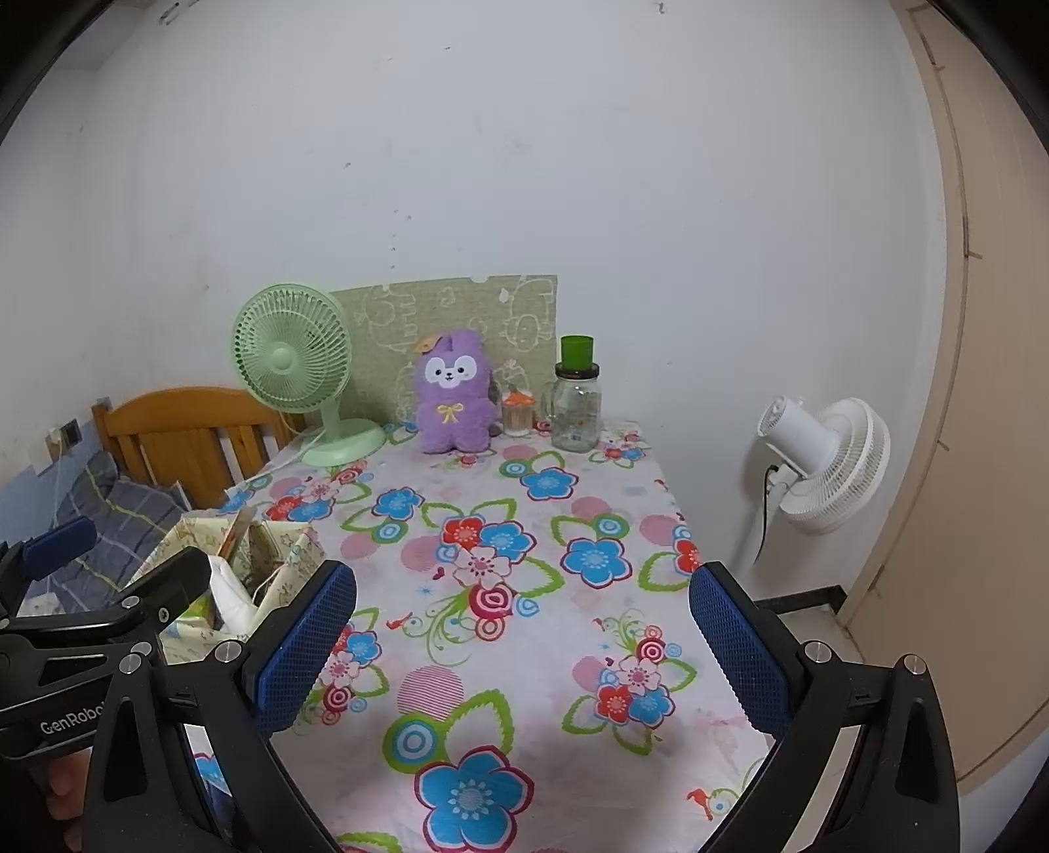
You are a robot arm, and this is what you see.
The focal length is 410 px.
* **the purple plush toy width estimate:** 0.125 m
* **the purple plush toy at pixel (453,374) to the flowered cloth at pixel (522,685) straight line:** 0.507 m
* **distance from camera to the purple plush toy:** 0.672 m
